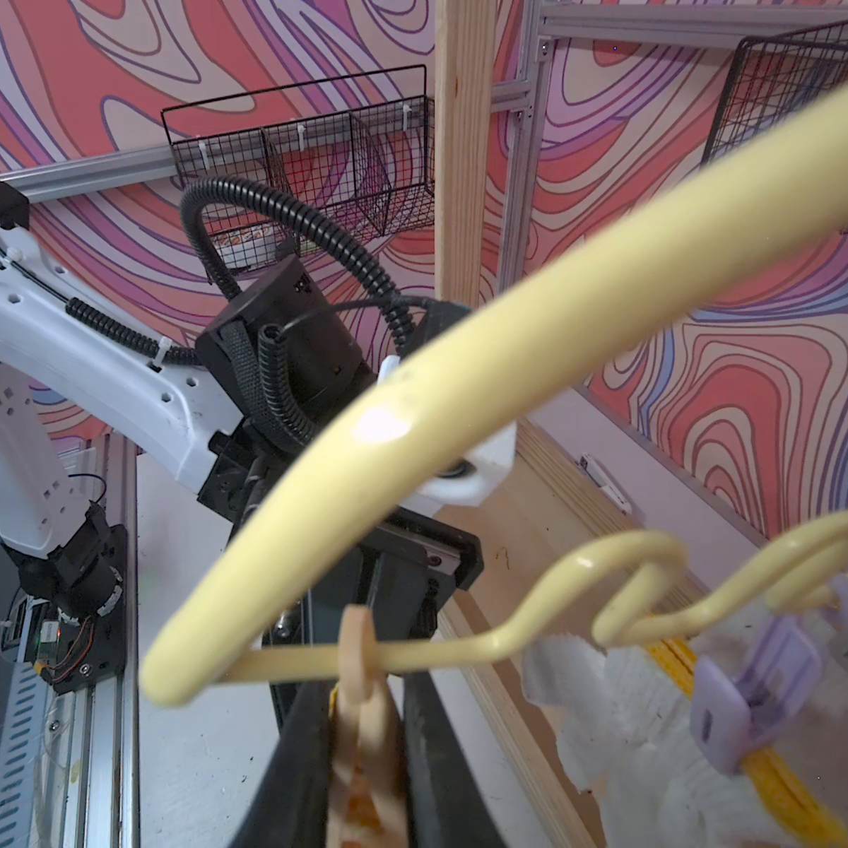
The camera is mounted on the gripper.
Is the separation between the peach clip located at 362,733 and the tool tip below 4.5 centimetres? Reply YES or NO.
Answer: YES
